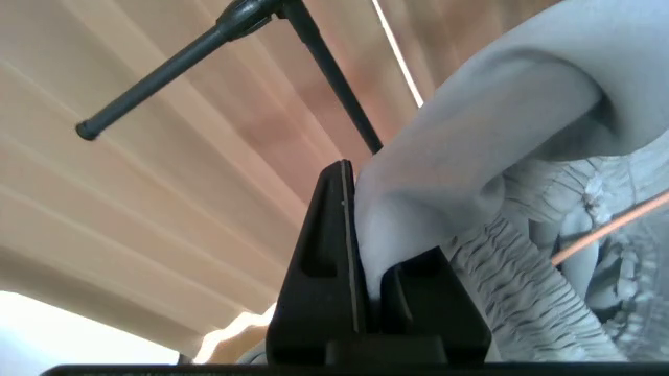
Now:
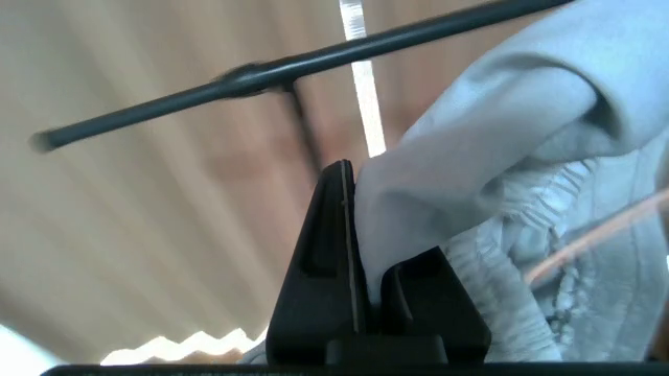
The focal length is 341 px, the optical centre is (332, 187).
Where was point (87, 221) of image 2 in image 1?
[152, 215]
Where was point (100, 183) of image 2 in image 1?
[152, 175]
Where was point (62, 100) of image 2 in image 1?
[94, 104]
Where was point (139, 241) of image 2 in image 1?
[202, 222]
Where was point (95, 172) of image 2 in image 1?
[144, 166]
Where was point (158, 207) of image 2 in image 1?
[208, 185]
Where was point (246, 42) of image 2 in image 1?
out of view
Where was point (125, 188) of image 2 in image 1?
[175, 174]
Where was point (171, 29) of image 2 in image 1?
out of view
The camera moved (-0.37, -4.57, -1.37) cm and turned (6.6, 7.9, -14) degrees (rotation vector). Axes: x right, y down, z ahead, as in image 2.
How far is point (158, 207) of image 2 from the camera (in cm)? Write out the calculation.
Match in image 1: (208, 185)
Lens distortion: small
Corrected for the turn = (208, 185) rotated by (-6.6, -7.9, 14) degrees = (151, 187)
Disparity in y = 187 - 207 = -20 px
Pixels from centre = 187 - 187 = 0 px
Depth = (focal length × move down - pixels from centre × move ahead) / disparity = (341 × (-4.57) - 0 × (-1.37)) / (-20) = (-1558.37 - 0) / (-20) = -1558.37 / (-20) = 77.9 cm
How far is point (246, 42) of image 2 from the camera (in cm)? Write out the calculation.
Match in image 1: out of view, so can't triangulate
Depth by eye ≈ 54.6 cm
